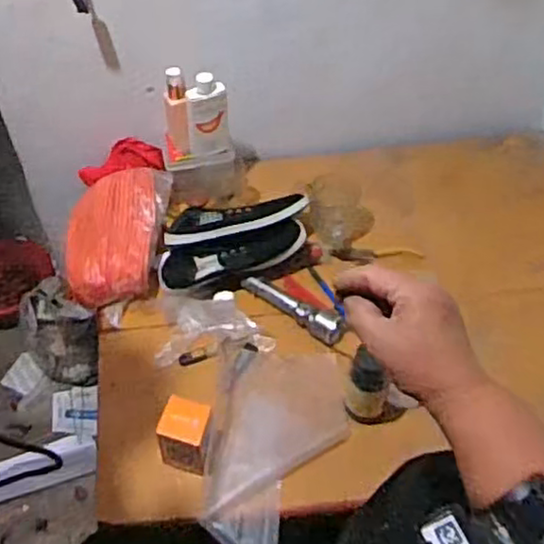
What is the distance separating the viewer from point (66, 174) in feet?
3.90

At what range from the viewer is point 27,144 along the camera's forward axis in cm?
113.3

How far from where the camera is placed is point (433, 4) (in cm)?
108.5

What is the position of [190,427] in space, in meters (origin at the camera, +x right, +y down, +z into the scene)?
(-0.102, 0.182, 0.849)

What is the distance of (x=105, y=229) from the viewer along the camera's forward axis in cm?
105.0

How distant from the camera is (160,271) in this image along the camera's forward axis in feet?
3.55

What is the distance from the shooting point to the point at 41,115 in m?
1.09

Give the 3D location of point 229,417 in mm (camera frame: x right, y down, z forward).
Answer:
(-61, 190, 953)

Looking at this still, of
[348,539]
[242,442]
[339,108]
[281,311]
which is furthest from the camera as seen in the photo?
[339,108]

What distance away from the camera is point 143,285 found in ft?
3.40

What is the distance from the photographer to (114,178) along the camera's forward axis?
1.09m

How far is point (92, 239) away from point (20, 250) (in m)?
0.66

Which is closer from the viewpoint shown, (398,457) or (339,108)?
(398,457)

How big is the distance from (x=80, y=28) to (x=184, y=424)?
0.60m

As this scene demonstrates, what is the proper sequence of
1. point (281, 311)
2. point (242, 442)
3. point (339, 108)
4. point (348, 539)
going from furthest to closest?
point (339, 108) → point (281, 311) → point (242, 442) → point (348, 539)

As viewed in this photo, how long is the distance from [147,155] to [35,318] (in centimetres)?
47.6

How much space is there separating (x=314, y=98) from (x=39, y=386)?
33.16 inches

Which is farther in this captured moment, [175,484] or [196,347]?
[196,347]

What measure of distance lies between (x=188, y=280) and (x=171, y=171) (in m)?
0.20

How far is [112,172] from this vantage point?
1.15 m

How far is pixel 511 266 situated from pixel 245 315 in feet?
1.67

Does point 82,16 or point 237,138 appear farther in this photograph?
point 237,138

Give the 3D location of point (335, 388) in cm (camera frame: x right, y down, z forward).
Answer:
(8.1, 15.1, 97.3)
